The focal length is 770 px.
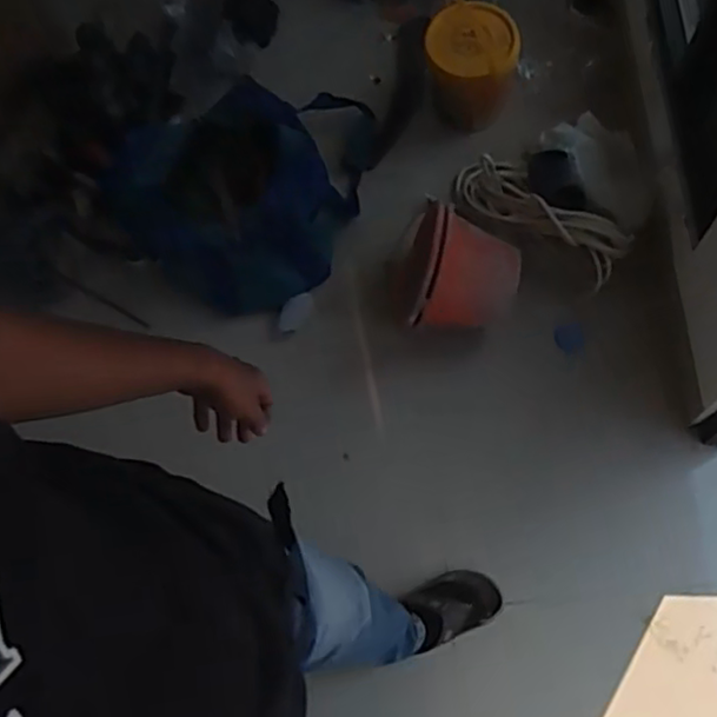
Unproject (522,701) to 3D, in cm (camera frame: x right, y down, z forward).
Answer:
(29.7, 62.1, 135.4)

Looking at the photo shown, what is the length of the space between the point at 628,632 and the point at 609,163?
3.035ft

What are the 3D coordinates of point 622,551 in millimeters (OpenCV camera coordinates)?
(498, 365, 1405)

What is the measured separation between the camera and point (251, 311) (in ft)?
5.215

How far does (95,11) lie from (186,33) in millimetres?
187

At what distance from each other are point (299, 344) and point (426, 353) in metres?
0.254

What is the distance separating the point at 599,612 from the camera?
4.512ft

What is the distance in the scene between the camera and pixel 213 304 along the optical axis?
1.597m

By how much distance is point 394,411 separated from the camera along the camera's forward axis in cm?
150.8

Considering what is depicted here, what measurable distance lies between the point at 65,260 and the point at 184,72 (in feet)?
1.633

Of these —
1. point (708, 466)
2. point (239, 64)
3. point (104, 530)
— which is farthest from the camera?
point (239, 64)

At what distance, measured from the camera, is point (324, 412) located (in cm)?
151.9

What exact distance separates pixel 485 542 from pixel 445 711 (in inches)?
12.48

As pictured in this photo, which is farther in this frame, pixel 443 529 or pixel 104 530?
pixel 443 529

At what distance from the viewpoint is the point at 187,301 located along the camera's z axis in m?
1.600

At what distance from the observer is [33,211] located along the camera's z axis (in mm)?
1645

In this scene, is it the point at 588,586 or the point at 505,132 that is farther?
the point at 505,132

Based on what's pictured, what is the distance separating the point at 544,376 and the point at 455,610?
485mm

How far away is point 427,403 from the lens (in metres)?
1.516

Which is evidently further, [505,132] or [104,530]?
[505,132]

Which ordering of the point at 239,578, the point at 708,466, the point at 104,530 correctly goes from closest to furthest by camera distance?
the point at 104,530
the point at 239,578
the point at 708,466

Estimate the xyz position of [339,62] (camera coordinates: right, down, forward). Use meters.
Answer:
(-0.038, -0.660, 1.756)

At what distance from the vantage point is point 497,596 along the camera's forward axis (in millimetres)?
1346
